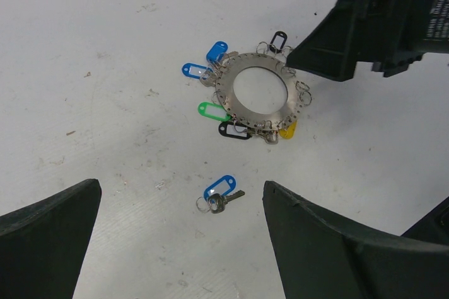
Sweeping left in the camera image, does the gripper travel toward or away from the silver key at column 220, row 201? away from
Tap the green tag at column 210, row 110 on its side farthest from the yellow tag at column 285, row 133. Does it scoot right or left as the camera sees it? right
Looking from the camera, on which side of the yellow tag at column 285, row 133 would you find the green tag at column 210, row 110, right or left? left
